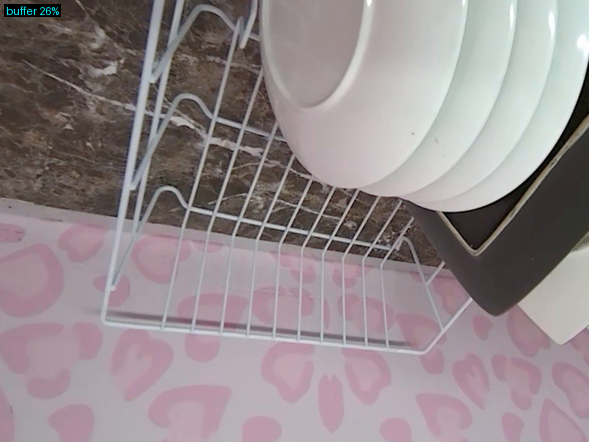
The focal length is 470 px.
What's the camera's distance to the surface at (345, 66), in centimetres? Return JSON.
{"value_cm": 24.2}
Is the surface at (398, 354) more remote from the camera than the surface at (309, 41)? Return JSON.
{"value": true}
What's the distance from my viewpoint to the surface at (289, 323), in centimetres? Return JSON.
{"value_cm": 55.9}
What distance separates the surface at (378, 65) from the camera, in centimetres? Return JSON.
{"value_cm": 22.6}
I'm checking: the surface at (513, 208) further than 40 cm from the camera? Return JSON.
{"value": false}
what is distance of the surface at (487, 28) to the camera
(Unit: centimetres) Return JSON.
{"value_cm": 20.3}
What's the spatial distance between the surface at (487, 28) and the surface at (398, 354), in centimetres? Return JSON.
{"value_cm": 43.8}
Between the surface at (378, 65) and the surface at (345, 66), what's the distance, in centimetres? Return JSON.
{"value_cm": 2.2}
